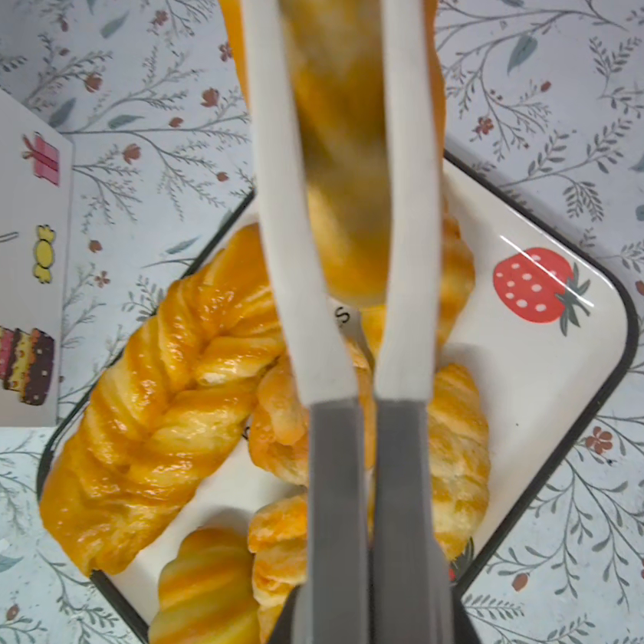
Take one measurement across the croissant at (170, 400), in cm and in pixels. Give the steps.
True span ≈ 9.1 cm
Endpoints: (118, 358), (232, 449)
Span in pixels = √((232 − 118)² + (449 − 358)²) = 146 px
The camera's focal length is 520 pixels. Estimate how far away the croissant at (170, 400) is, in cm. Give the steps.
Depth = focal length × true span / span in pixels = 520 × 9.1 / 146 = 32.4 cm
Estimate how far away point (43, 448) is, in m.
0.372
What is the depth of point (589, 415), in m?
0.308
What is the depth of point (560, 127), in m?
0.362
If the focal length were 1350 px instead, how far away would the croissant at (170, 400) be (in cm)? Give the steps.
Depth = focal length × true span / span in pixels = 1350 × 9.1 / 146 = 84.1 cm
